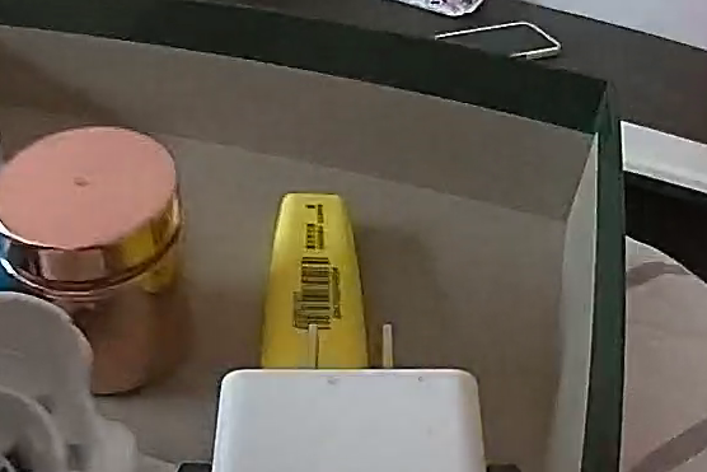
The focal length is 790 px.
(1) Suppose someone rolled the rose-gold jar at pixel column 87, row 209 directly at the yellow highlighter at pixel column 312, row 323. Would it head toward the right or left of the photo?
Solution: right
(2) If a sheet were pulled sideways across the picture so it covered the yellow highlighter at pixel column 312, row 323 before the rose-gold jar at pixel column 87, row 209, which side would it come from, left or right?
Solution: right
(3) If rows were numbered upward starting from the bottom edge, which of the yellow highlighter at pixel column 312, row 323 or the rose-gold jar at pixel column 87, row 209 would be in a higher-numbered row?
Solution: the rose-gold jar
